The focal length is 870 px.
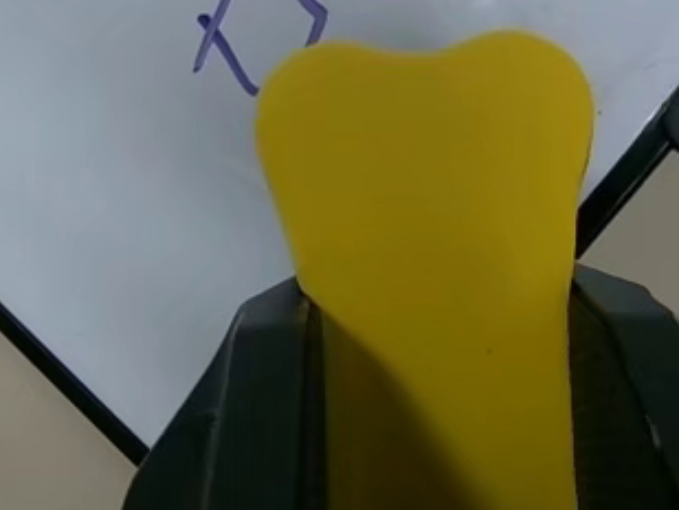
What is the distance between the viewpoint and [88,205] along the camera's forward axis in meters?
0.174

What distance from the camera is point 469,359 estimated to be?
0.289ft

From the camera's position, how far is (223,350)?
0.264ft

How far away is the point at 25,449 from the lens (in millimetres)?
174

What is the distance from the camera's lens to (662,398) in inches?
2.78

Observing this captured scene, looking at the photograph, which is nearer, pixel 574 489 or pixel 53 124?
pixel 574 489

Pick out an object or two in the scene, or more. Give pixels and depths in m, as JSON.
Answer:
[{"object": "square", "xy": [255, 14], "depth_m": 0.159}, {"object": "yellow eraser", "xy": [431, 359], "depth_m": 0.088}]

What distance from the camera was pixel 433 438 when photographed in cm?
8.8

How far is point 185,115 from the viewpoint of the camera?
0.166m

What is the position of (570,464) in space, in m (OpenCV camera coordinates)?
(0.023, 0.021, 0.088)

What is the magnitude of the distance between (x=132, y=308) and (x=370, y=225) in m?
0.097

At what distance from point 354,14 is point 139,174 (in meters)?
0.053

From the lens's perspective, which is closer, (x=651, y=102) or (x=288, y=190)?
(x=288, y=190)

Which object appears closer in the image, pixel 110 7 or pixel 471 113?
pixel 471 113

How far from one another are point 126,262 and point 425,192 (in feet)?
0.325

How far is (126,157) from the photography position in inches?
6.70

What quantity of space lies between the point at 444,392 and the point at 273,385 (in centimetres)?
2.1

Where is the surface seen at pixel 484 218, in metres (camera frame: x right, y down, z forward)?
(0.015, -0.004, 0.088)
